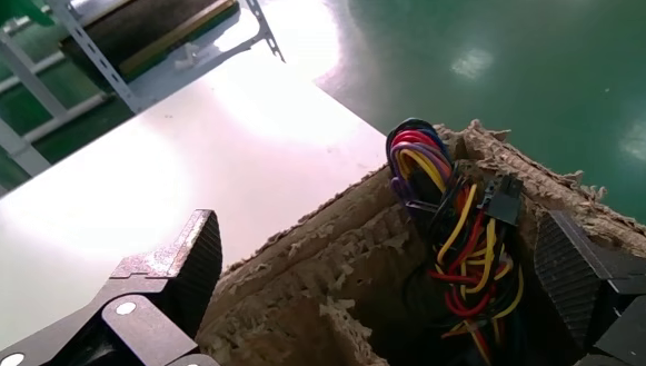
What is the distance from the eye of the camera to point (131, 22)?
182.5cm

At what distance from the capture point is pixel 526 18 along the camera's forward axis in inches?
72.43

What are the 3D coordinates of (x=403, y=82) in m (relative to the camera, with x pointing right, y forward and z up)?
(0.311, 1.870, 0.386)

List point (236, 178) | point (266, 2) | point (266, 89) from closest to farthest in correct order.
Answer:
point (236, 178) < point (266, 89) < point (266, 2)

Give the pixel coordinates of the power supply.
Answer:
[459,245]

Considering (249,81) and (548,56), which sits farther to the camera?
(548,56)

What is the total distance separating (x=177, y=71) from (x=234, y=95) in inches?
32.05

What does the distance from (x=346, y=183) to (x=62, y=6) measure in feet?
3.450

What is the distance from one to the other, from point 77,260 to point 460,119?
1289 millimetres

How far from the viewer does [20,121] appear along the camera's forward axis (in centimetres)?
264.3

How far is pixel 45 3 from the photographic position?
4.019 feet

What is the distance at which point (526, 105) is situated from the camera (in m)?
1.553

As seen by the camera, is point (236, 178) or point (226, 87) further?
point (226, 87)

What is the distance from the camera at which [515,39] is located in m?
1.786

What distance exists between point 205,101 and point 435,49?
1.314m

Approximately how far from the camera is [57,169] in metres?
0.846

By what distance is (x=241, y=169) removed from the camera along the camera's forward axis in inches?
27.79

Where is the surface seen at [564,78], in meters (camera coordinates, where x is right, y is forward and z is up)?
(0.797, 1.566, 0.345)
